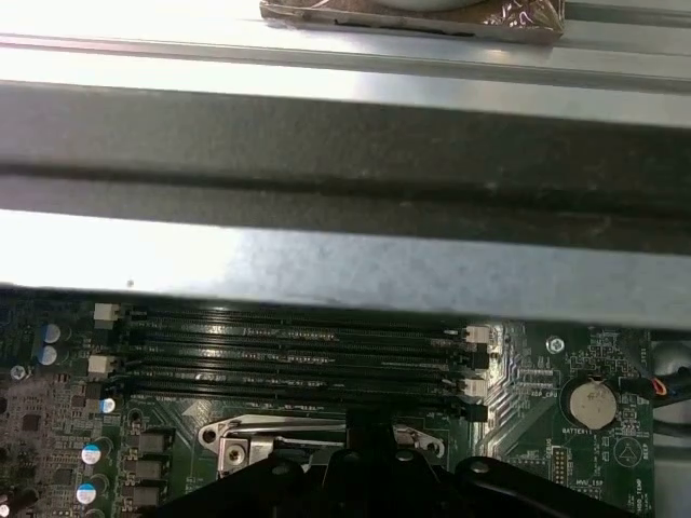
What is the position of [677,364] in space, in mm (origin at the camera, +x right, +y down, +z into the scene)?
(158, 47, 200)

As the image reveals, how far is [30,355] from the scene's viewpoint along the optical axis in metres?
0.180

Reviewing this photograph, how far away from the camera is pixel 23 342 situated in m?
0.181

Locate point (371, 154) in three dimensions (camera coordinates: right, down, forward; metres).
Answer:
(0.003, -0.010, 0.038)

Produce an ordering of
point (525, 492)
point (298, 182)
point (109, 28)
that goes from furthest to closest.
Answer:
point (109, 28) → point (525, 492) → point (298, 182)

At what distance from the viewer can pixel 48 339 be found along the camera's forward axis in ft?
0.567

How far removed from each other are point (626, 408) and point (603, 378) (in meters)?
0.017

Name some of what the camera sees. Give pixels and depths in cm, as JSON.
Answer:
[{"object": "coin battery", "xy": [592, 404], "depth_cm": 17.8}, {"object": "case wall", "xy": [346, 259], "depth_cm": 3.8}]

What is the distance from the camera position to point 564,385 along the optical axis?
0.605 feet

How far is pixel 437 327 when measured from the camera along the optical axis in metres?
0.183

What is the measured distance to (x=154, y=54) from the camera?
0.223 metres

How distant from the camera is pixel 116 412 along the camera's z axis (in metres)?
0.178

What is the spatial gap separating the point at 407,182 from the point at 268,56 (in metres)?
0.218

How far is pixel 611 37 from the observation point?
231 mm

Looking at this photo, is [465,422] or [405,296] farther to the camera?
[465,422]

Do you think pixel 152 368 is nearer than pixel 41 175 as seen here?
No

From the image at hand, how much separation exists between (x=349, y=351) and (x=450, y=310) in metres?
0.148

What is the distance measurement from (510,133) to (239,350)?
0.162 meters
